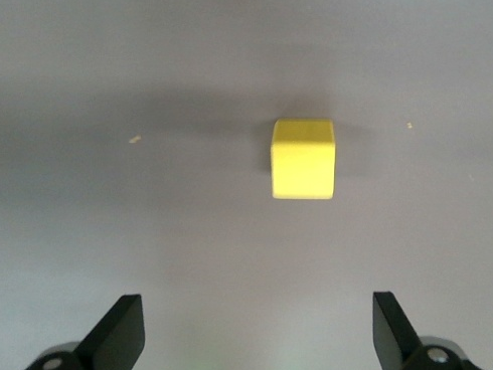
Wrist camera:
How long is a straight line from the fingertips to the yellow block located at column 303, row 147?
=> My estimate: 15.4 centimetres.
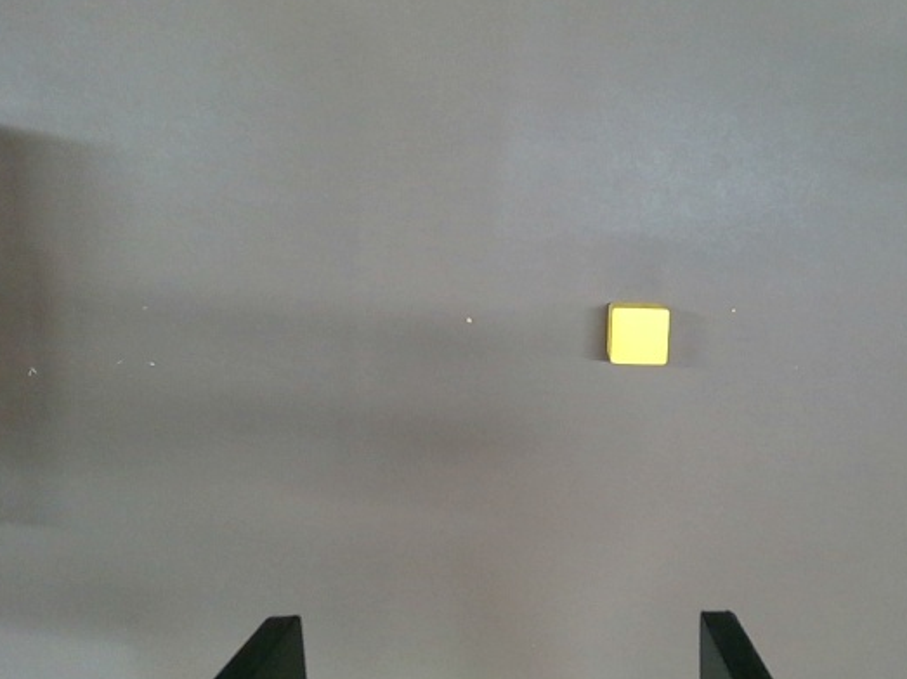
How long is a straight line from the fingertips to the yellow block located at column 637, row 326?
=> My estimate: 43.3 centimetres.
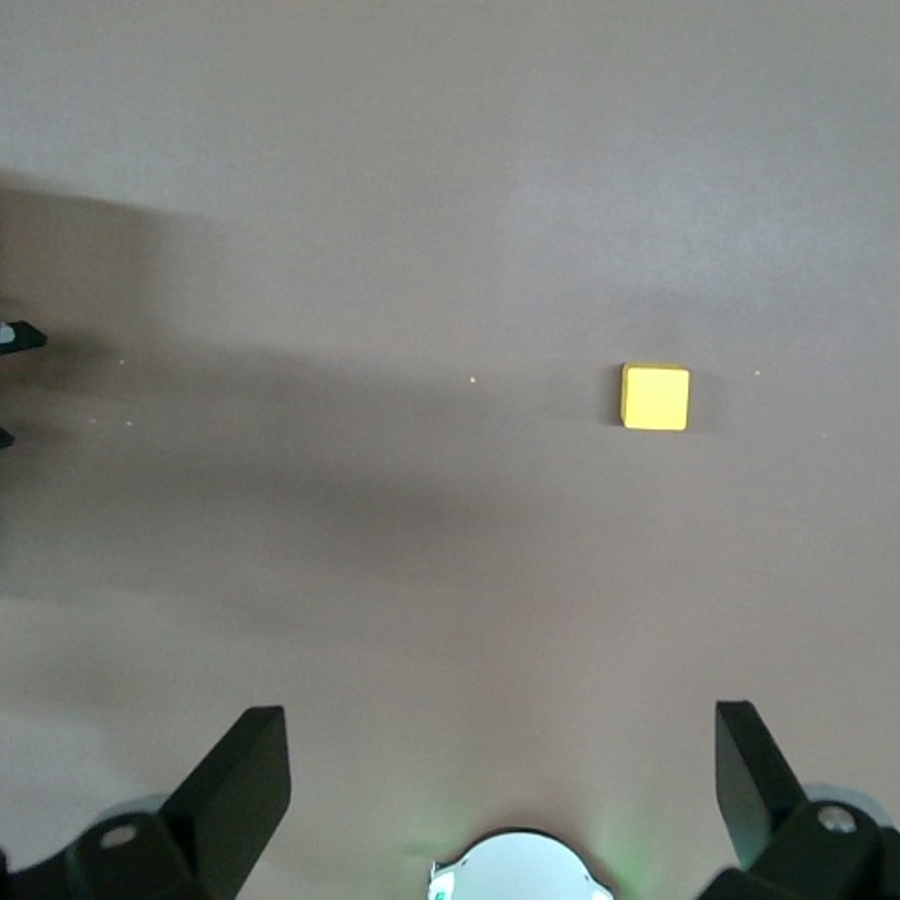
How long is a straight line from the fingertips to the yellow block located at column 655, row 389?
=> My estimate: 43.5 centimetres.
